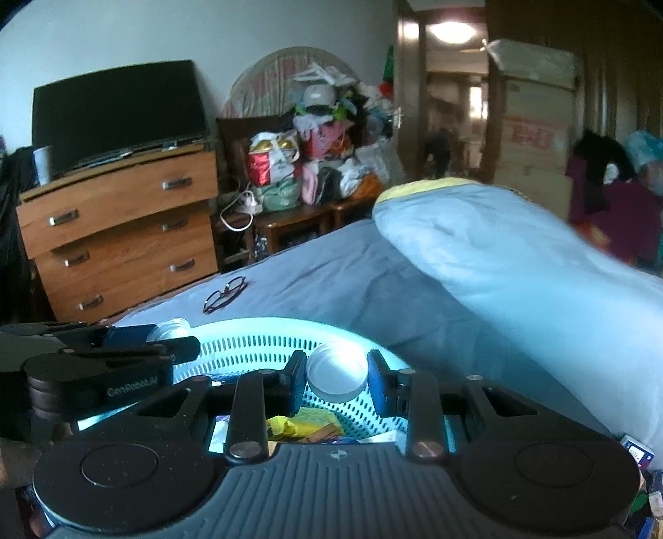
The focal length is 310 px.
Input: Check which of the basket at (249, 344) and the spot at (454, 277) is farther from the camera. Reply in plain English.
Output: The spot at (454, 277) is the farther one.
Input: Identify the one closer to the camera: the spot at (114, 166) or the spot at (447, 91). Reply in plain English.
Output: The spot at (114, 166), it seems.
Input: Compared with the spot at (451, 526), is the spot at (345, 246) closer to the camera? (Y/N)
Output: N
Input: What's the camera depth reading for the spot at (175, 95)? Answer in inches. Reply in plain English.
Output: It's roughly 41.9 inches from the lens.
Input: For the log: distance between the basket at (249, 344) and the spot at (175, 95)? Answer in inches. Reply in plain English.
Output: They're about 52.4 inches apart.
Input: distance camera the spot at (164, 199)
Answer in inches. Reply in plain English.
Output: Estimated at 37.9 inches.
